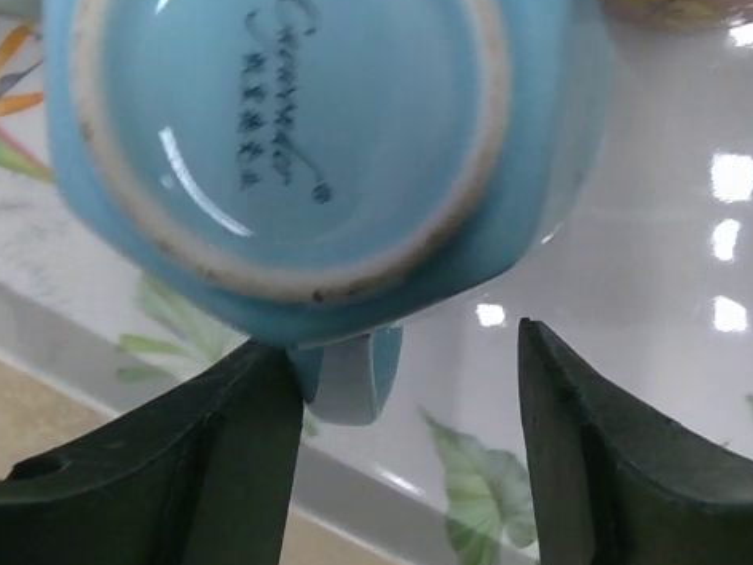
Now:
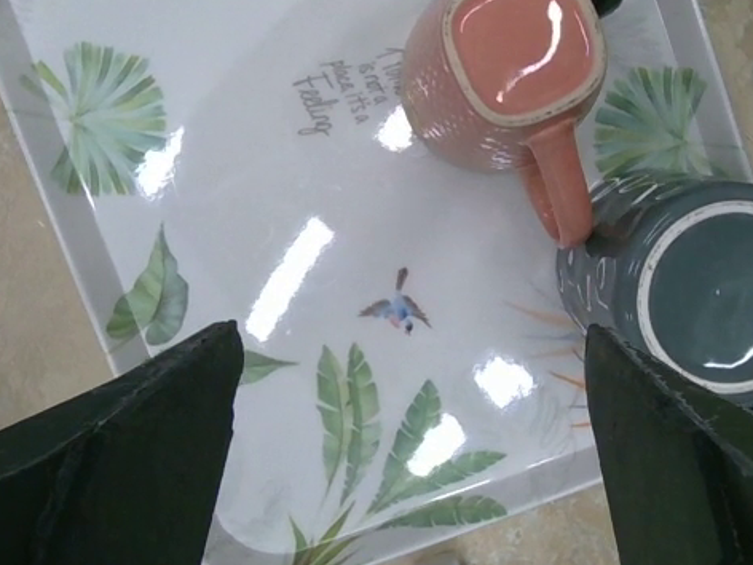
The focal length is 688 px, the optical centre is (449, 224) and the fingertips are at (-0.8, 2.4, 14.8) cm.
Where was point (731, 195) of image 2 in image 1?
out of view
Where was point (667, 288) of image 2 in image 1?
out of view
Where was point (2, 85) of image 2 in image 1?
[102, 403]
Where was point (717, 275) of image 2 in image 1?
out of view
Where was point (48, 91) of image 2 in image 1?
[160, 362]
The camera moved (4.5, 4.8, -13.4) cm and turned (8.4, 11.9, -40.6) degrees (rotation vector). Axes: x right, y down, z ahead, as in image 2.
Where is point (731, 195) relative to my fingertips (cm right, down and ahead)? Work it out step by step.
Match in image 1: out of view, so can't triangulate
Depth ≈ 24.3 cm
Right of the camera = (x - centre x) * depth / focal length = (731 - 449) * 24.3 / 688 = 10.0 cm
Down from the camera = (y - centre y) * depth / focal length = (195 - 224) * 24.3 / 688 = -1.0 cm
From the fingertips = (right, down, depth) - fingertips = (10.0, -1.0, 24.3) - (-0.8, 2.4, 14.8) = (10.8, -3.4, 9.5) cm
Between the fingers? no
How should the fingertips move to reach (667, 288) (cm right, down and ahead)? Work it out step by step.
Match in image 1: out of view, so can't triangulate
Depth ≈ 24.3 cm
Right of the camera = (x - centre x) * depth / focal length = (667 - 449) * 24.3 / 688 = 7.7 cm
Down from the camera = (y - centre y) * depth / focal length = (288 - 224) * 24.3 / 688 = 2.3 cm
From the fingertips = (right, down, depth) - fingertips = (7.7, 2.3, 24.3) - (-0.8, 2.4, 14.8) = (8.5, -0.1, 9.5) cm
Between the fingers? no
